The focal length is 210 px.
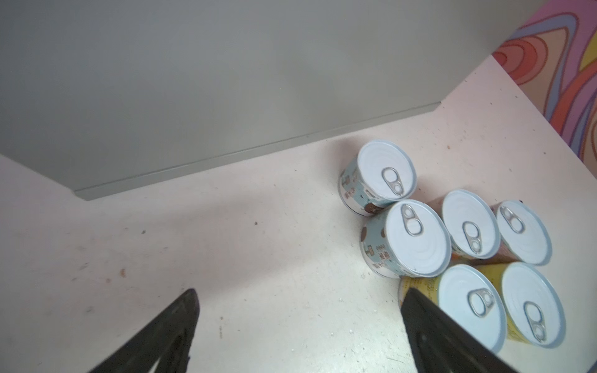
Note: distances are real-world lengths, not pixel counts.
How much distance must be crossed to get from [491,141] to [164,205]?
1.812 ft

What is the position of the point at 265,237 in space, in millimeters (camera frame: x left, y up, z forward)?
(42, -60, 246)

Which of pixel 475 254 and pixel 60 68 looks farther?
pixel 475 254

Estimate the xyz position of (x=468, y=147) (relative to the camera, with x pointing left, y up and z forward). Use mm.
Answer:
(-305, 60, 379)

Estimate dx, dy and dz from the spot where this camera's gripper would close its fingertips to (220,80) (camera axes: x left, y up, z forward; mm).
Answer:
(62, 126, 68)

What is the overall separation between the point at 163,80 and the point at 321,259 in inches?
8.69

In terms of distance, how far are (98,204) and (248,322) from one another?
198mm

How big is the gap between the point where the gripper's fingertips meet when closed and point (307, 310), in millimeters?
154

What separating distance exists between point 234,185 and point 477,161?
0.413 metres

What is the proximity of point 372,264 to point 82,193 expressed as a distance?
31.9 cm

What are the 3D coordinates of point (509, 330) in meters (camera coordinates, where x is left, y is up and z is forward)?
(-0.213, -0.140, 0.212)

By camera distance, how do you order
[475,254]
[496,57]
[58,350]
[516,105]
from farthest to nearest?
[496,57] → [516,105] → [475,254] → [58,350]

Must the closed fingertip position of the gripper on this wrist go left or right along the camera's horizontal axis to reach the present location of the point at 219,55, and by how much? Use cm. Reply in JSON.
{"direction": "left", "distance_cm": 5.6}

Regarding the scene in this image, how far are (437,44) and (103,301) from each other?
1.367 ft

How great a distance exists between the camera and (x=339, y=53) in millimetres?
187

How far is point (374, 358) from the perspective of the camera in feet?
0.731

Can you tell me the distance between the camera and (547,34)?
18.87 inches

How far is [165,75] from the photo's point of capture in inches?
5.61

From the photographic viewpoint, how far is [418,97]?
32.7 cm

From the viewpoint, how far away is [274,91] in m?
0.196

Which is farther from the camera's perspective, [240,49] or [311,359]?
[311,359]

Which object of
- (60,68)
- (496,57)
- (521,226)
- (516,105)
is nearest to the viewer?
(60,68)

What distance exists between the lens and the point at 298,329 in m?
0.218

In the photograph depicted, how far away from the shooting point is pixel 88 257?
8.04 inches

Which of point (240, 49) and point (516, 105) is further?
point (516, 105)

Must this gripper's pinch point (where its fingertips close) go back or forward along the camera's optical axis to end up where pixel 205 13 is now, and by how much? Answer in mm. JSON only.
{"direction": "forward", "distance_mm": 27}

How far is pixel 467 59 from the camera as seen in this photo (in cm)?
28.3
